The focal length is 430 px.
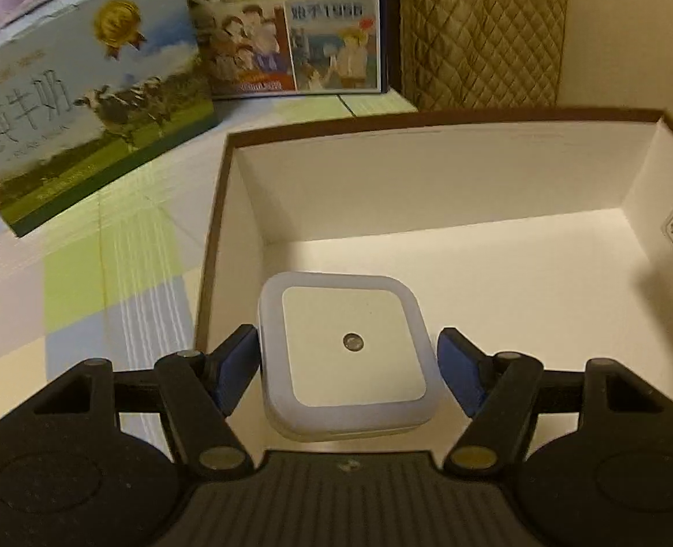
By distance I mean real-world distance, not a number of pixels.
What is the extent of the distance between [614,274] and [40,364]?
49.6cm

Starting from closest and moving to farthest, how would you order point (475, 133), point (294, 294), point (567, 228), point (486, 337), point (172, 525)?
point (172, 525), point (294, 294), point (475, 133), point (486, 337), point (567, 228)

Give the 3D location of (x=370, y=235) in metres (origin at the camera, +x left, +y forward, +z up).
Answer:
(-0.028, 0.353, 0.031)

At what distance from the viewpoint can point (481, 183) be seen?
1.018ft

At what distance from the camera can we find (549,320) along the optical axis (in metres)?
0.297

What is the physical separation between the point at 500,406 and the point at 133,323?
31.6 centimetres

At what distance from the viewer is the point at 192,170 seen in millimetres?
422

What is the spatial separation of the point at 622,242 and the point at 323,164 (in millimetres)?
276

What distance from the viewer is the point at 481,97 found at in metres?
0.672

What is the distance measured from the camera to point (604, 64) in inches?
24.70

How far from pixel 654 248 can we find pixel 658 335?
82 mm

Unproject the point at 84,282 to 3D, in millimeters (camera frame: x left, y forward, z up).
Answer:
(232, 350, -13)

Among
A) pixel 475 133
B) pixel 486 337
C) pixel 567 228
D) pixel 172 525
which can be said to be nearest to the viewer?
pixel 172 525

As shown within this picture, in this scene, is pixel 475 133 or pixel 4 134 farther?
pixel 4 134

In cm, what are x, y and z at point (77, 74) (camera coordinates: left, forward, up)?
(24.3, 31.5, 17.6)

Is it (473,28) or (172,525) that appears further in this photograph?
(473,28)

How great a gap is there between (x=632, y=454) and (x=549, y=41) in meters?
0.833

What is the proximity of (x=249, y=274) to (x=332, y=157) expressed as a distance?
97 millimetres

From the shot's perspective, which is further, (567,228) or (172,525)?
(567,228)

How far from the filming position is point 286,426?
12.3cm

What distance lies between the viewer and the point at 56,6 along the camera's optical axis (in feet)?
0.897

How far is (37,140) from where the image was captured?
1.082ft

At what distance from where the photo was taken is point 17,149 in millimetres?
322
